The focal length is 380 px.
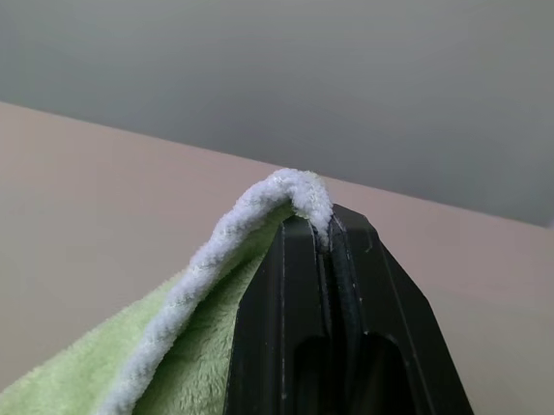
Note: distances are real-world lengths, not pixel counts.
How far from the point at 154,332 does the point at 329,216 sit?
0.045m

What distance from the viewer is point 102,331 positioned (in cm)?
11.1

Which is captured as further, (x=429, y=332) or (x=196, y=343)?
(x=196, y=343)

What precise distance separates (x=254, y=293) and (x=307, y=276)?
0.033 feet

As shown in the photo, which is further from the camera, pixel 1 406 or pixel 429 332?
pixel 1 406

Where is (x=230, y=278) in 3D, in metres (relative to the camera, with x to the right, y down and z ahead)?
(-0.011, 0.017, 0.094)

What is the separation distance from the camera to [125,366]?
3.27 inches

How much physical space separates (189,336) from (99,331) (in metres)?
0.041

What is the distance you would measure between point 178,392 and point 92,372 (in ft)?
0.106

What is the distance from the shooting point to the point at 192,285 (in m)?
0.083

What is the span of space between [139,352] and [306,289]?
42mm

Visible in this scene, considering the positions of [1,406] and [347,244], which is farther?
[1,406]

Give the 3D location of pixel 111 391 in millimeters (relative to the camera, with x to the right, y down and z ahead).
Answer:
(-35, 39, 82)

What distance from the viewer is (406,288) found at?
67 millimetres

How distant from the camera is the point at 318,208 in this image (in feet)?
0.281

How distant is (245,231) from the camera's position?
0.294 ft

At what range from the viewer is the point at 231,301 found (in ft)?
0.300

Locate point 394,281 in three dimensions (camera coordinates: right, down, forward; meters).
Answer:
(0.021, 0.013, 0.067)

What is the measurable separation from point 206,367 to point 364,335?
4.0 centimetres

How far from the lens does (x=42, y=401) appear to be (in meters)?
0.101

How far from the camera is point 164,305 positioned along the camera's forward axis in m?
0.084
